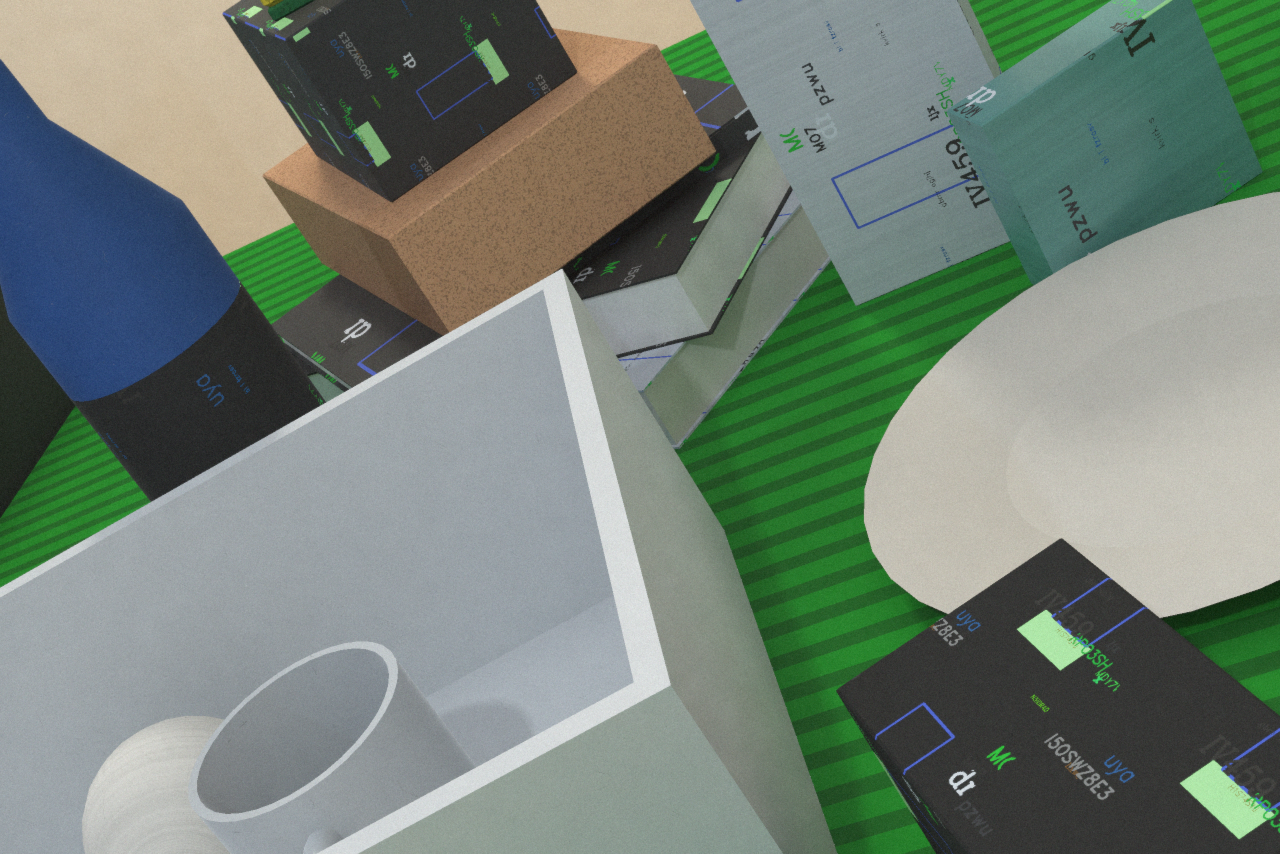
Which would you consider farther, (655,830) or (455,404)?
(455,404)

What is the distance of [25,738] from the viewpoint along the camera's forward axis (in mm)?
714

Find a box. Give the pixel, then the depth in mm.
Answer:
(402, 77), 788 mm

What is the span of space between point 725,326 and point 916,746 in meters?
0.38

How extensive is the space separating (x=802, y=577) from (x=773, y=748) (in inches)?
5.39

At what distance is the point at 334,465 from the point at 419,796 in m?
0.16

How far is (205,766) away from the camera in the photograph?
579 millimetres

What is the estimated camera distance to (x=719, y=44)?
757 mm

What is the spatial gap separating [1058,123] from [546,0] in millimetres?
2461

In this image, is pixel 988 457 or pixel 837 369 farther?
pixel 837 369

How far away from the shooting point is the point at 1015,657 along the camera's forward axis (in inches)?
18.08

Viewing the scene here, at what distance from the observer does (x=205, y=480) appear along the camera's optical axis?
2.231ft

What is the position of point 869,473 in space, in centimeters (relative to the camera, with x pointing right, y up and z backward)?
(7.9, -1.6, -67.6)

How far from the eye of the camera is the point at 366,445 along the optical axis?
68.2 cm

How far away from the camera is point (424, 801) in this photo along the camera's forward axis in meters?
0.45

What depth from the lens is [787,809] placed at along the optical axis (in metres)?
0.51

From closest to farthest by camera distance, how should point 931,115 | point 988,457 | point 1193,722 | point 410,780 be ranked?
1. point 1193,722
2. point 410,780
3. point 988,457
4. point 931,115

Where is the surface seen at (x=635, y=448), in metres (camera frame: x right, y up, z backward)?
(-0.001, -0.007, -0.603)
